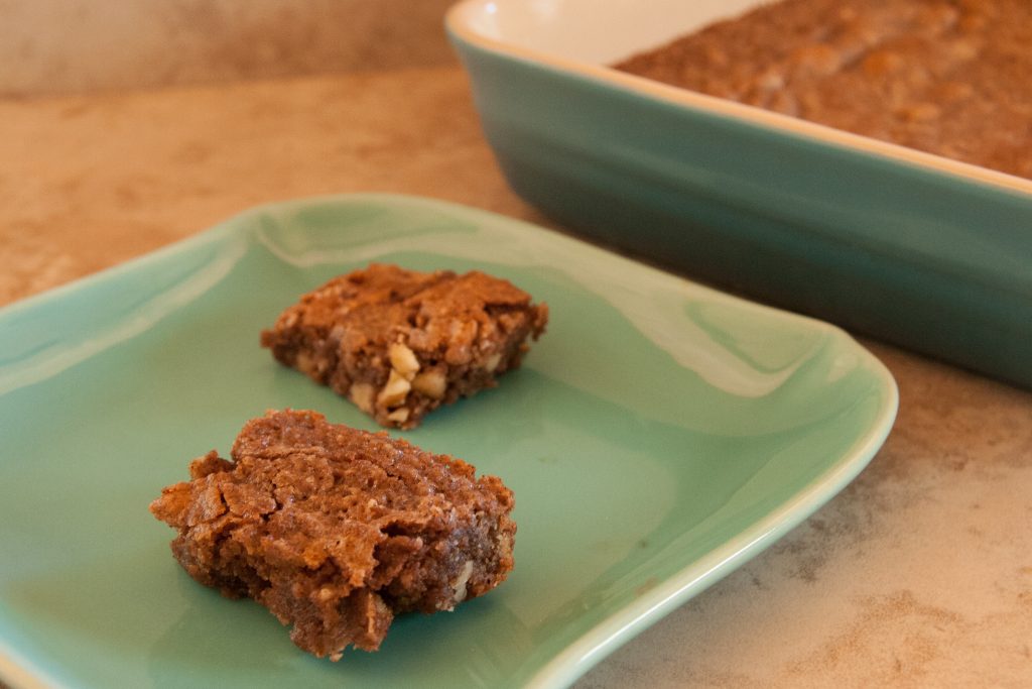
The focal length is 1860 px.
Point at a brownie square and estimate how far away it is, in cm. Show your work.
Position in the image: (340, 528)
Edges: (151, 506), (510, 547)
Size in pixels = sqrt((510 - 151)**2 + (547 - 506)**2) = 361 px
Real size ~ 6.2 cm
Distance = focal length * real size / size in pixels = 1860 * 6.2 / 361 = 31.9 cm
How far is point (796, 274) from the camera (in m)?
0.411
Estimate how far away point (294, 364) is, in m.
0.402
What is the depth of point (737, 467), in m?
0.355
